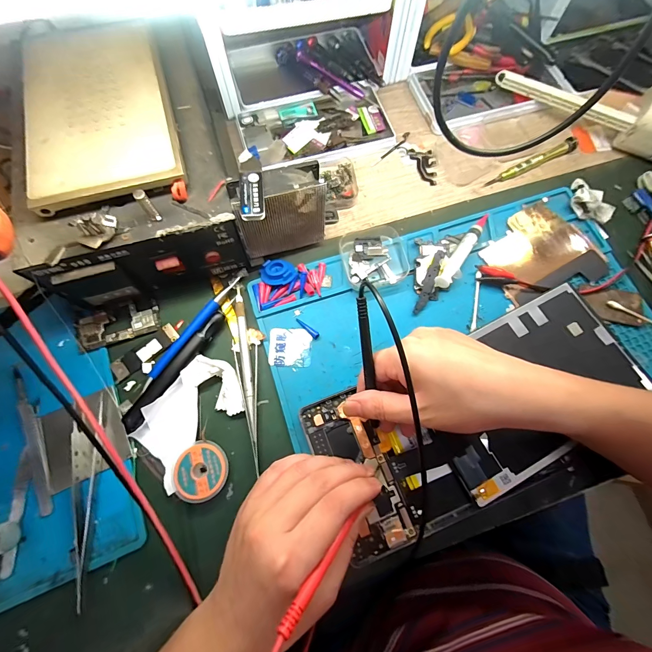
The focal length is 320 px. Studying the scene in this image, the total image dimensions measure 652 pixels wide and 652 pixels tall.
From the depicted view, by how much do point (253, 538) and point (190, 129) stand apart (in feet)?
1.05

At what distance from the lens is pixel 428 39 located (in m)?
0.39

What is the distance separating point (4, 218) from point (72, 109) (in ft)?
0.44

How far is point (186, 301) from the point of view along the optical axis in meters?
0.32

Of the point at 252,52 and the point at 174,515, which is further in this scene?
the point at 252,52

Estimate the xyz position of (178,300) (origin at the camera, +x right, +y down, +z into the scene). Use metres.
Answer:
(-0.150, -0.026, 0.323)

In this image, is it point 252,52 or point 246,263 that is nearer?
point 246,263

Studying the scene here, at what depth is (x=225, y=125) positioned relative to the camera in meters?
0.38

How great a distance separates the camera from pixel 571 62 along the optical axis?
41.9cm

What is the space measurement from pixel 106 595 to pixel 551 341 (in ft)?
1.40

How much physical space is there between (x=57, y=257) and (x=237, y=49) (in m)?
0.36

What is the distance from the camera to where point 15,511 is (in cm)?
25.3

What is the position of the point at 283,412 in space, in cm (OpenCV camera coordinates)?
(-3.8, 7.7, 28.5)

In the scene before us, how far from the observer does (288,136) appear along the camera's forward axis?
382 millimetres

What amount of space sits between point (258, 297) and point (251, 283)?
0.02 m

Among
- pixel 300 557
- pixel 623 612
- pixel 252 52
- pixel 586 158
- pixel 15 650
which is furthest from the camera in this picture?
pixel 623 612

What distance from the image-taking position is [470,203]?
0.36m

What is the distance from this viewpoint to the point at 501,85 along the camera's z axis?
394mm

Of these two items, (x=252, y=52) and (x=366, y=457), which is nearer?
(x=366, y=457)

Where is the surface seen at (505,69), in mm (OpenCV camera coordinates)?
(222, -317, 392)

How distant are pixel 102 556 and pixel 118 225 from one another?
0.839 ft

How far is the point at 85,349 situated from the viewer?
0.964ft

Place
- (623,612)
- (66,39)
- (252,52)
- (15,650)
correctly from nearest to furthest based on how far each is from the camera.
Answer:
(15,650) < (66,39) < (252,52) < (623,612)
